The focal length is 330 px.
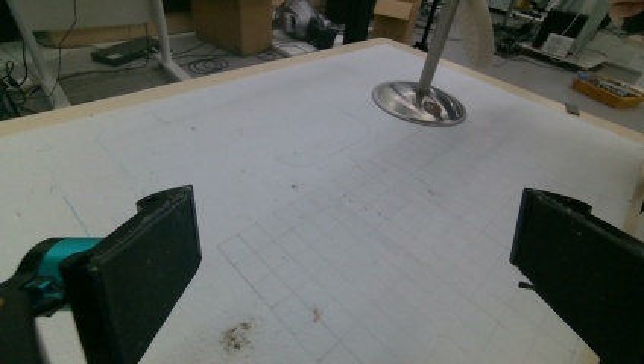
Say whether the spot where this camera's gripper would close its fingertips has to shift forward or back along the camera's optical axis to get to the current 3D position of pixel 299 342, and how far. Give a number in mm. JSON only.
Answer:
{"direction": "forward", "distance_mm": 100}

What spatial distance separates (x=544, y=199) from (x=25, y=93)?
6.693ft

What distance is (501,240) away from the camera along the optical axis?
1.009 feet

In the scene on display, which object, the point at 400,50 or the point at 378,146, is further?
the point at 400,50

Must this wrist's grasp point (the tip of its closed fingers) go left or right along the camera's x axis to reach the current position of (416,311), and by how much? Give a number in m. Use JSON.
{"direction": "right", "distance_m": 0.060}

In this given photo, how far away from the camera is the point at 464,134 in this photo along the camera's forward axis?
45.9cm

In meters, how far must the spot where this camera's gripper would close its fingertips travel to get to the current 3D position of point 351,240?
0.179

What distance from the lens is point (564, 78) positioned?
2608mm

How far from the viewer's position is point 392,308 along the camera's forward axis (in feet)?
0.785

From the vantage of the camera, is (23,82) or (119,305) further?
(23,82)

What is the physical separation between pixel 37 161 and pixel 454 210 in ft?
1.352

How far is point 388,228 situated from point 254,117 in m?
0.230

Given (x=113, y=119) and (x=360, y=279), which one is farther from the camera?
(x=113, y=119)

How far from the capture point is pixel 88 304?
0.166 feet

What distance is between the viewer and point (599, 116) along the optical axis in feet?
6.838

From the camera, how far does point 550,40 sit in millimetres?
2745

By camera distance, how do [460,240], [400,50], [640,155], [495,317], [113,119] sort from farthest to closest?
1. [400,50]
2. [640,155]
3. [113,119]
4. [460,240]
5. [495,317]

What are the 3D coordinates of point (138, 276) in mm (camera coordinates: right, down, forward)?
(-33, 17, 59)

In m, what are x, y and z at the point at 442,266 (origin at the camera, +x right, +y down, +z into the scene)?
(0.102, 0.072, 0.274)

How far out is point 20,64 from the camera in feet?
5.272

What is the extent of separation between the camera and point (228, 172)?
13.23 inches

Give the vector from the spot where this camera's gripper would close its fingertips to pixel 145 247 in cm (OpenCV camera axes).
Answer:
(-4.3, 0.6, -5.2)

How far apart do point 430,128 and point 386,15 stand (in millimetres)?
2345

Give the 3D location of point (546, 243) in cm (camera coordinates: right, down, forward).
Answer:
(5.6, 1.6, 8.1)

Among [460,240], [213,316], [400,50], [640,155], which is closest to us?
[213,316]

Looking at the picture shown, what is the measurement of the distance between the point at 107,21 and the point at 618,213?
196.9 centimetres

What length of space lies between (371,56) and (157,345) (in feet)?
2.021
